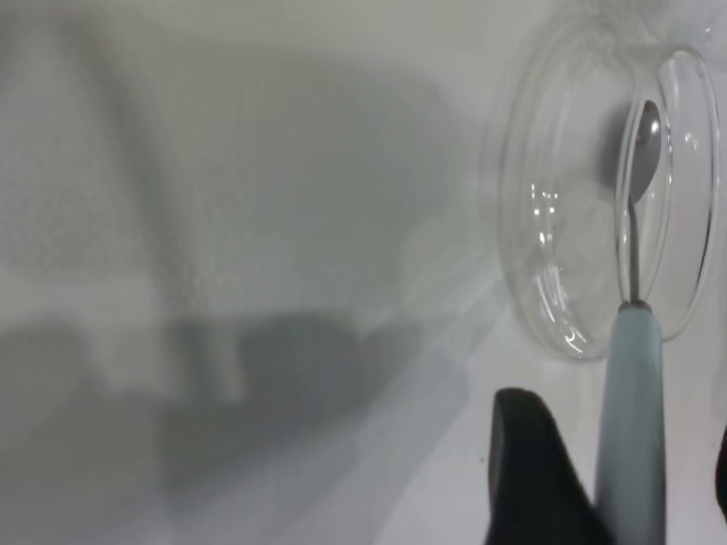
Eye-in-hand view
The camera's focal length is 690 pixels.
Input: is point <389, 433> nearer to camera compared to point <694, 92>
Format: JSON
Output: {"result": true}
Input: Can you tell how much farther the camera is from point <566, 285> than from point <410, 165>? (Unit: m) Format: JSON
Output: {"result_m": 0.056}
Input: Which is nearer to the camera, would you say: point <529, 308> or point <117, 458>? Format: JSON
Output: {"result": "point <117, 458>"}
Input: Looking at this photo, what's the depth of point <541, 47>? (Unit: m) Format: JSON
Output: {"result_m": 0.166}
